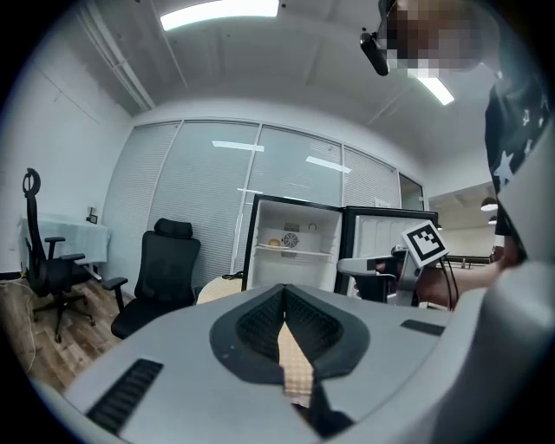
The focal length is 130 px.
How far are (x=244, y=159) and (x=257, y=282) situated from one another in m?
1.251

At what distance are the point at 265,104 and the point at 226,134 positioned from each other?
0.735 m

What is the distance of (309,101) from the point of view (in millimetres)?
1558

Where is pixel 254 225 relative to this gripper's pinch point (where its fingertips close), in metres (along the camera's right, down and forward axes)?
(-0.112, -0.039, 0.413)

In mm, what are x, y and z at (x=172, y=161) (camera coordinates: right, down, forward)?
(-1287, -715, 1220)

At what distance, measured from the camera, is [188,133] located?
1.282m

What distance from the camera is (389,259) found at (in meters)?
0.170

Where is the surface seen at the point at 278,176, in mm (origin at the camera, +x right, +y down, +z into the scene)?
(-15, -493, 1383)

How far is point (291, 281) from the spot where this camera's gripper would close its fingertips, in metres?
0.669

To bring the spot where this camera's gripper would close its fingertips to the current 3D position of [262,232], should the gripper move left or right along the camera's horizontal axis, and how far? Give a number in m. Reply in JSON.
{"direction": "left", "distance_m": 0.108}

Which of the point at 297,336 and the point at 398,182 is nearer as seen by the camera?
the point at 297,336

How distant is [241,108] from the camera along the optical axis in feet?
4.584

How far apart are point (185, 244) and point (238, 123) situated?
5.010ft

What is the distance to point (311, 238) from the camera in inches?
29.55

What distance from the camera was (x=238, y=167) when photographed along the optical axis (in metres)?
1.330

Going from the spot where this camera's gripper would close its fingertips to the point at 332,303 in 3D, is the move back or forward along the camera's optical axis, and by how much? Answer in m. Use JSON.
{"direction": "back", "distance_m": 0.037}

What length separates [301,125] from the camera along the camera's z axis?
58.54 inches

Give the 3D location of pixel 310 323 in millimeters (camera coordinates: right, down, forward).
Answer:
(20, 67, 72)

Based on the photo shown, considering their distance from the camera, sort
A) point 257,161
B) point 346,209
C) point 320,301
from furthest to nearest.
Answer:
point 257,161
point 346,209
point 320,301

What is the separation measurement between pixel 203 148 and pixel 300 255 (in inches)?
61.62

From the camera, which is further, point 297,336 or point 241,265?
point 241,265

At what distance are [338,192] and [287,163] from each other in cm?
68.9

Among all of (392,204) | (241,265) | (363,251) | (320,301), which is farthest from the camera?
(392,204)

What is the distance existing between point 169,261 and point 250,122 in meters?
1.741

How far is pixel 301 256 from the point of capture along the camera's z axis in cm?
73.5

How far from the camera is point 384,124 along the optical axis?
5.627 ft
